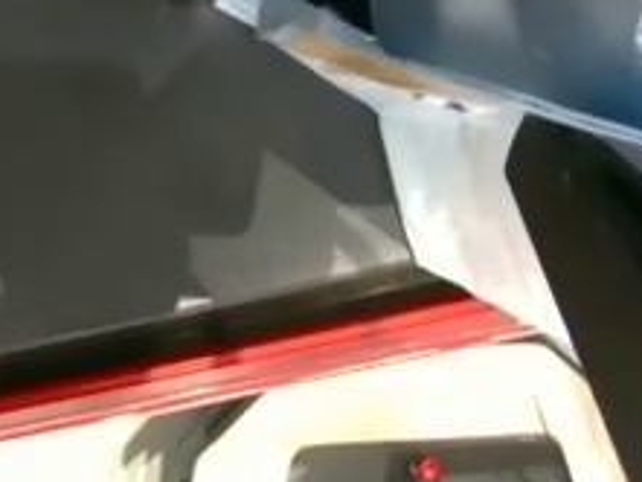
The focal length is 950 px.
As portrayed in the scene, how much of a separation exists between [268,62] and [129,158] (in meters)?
0.034

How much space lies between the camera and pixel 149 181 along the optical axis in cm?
19.4

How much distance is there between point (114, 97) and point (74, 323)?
48 millimetres

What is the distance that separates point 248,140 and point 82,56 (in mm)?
38

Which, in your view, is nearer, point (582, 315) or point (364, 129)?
point (582, 315)

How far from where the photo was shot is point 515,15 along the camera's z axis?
12.6cm

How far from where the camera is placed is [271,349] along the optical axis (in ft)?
0.673

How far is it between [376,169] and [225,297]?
40 mm

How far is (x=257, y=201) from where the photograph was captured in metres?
0.198

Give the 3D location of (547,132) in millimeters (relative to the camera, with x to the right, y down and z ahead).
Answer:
(26, -13, 123)

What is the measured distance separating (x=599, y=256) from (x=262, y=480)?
836 mm

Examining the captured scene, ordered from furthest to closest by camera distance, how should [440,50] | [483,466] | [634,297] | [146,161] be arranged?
[483,466], [146,161], [440,50], [634,297]

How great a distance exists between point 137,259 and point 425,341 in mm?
61

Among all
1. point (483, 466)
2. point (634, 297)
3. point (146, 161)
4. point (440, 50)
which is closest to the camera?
point (634, 297)

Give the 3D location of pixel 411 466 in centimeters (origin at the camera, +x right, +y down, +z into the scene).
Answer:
(7.4, 20.6, 93.7)

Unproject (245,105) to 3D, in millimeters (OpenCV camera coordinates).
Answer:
(-16, -27, 196)

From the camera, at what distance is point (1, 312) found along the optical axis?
0.627ft

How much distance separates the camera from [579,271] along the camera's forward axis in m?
0.118

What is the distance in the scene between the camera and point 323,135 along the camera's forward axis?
7.83 inches

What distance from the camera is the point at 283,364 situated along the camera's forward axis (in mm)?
206

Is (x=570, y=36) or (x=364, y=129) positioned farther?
(x=364, y=129)

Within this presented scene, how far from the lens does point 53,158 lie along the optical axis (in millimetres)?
190

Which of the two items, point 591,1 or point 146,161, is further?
point 146,161
